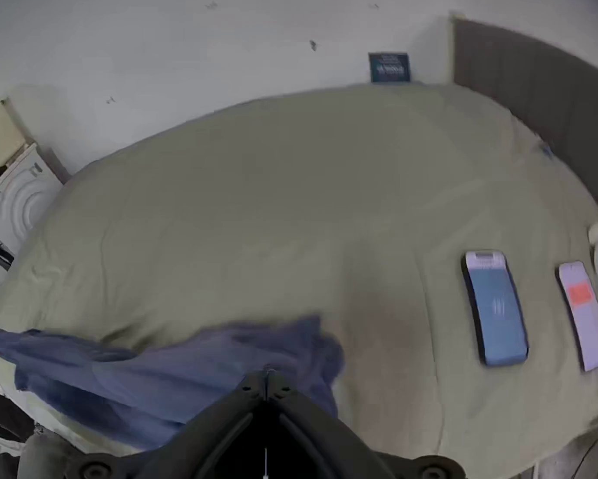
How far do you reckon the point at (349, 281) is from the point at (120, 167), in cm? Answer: 97.0 centimeters
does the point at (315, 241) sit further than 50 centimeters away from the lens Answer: no
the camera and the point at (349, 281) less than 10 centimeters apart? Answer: no
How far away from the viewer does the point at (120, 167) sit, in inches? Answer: 30.9 inches
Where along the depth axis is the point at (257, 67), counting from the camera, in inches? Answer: 34.6 inches
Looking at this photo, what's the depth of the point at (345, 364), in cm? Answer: 23.3 centimeters
